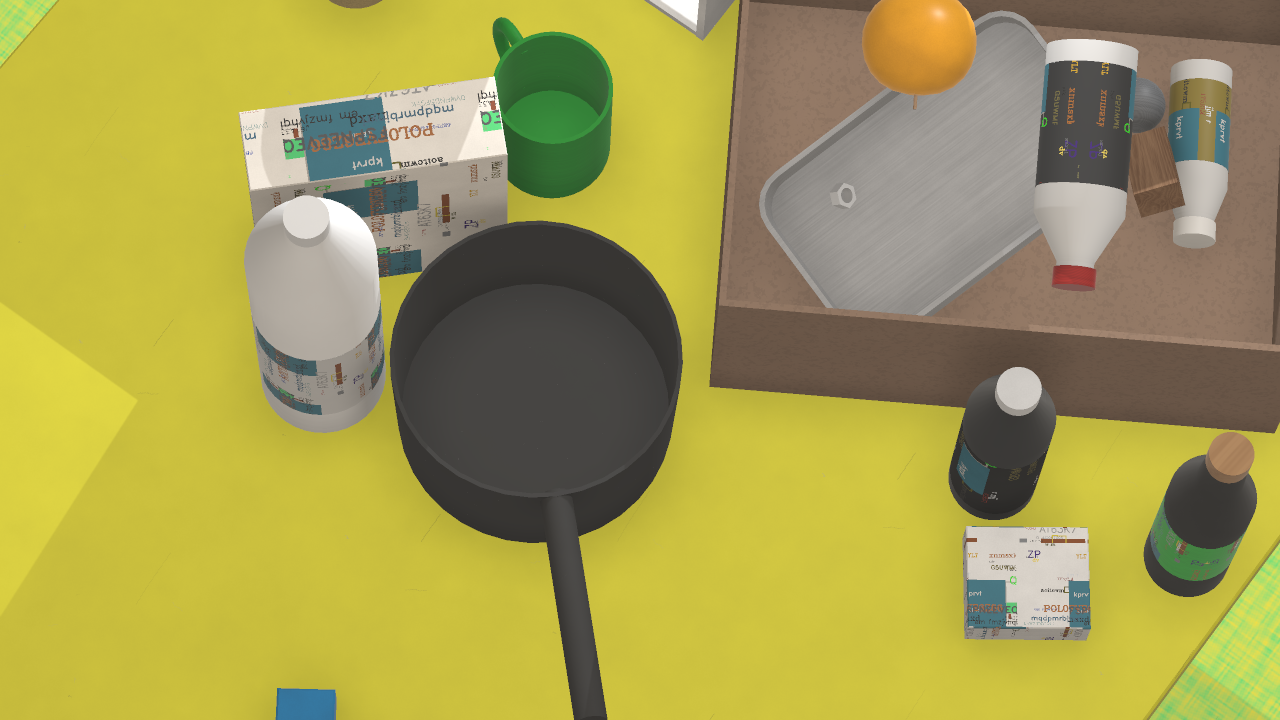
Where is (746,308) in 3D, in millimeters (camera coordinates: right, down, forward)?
(72, -35, 3332)

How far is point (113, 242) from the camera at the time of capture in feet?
11.535

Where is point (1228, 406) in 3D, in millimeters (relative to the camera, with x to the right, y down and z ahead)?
(409, 32, 3443)

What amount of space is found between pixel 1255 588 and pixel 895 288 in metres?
0.808

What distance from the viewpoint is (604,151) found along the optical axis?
3.511 m

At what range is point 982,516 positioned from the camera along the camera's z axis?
3.460 metres

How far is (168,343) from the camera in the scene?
3.492 metres

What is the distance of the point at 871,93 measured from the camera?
11.693 feet

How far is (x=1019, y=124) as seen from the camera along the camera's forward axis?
3488 mm

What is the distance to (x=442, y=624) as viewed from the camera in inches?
135.02

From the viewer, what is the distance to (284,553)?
3.443 meters

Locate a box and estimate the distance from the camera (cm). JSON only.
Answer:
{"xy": [388, 164], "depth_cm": 332.2}

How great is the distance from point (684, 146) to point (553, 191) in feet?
0.338

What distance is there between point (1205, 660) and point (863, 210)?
0.819m

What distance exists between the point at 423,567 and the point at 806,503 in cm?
27.2
